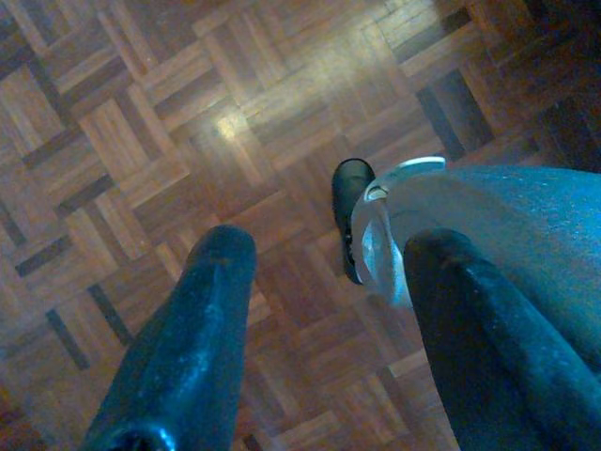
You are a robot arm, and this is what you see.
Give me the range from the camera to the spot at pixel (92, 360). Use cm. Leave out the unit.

68.9

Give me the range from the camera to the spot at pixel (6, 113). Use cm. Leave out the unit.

65.4

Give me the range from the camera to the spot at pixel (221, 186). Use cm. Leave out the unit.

63.8

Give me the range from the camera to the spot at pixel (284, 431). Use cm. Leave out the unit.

68.7

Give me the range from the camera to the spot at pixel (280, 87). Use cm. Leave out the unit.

61.0

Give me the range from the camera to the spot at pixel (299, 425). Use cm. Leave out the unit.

68.3

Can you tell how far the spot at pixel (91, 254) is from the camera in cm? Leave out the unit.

66.8

